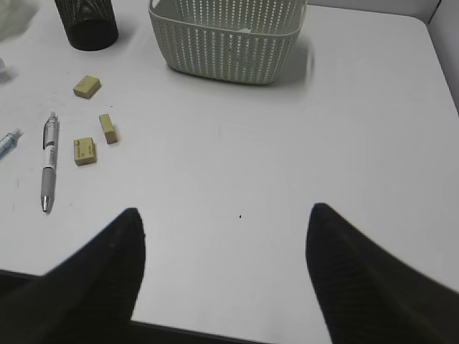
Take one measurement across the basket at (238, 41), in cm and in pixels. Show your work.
Physical size ≈ 18.4 cm
Edges: (158, 42), (295, 42)
Size in the image = 295 - 158 = 137 px
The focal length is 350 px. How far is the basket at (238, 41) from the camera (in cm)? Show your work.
Depth = focal length × physical size / size in the image = 350 × 18.4 / 137 = 47.0 cm
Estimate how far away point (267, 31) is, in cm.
57.3
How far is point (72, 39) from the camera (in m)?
0.535
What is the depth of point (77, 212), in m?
0.373
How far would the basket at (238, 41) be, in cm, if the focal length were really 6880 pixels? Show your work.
Depth = focal length × physical size / size in the image = 6880 × 18.4 / 137 = 924.0 cm
